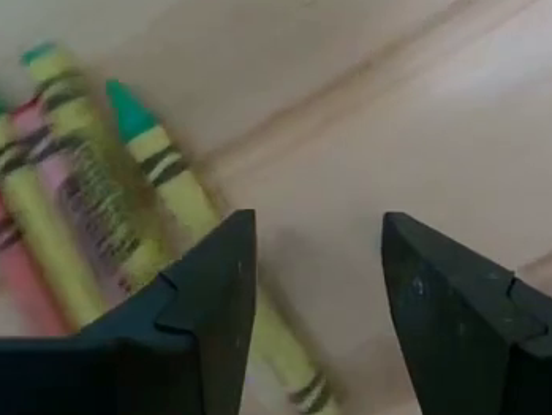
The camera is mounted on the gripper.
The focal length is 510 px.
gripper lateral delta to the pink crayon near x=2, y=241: Left 74 mm.
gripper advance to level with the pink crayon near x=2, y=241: 7 mm.
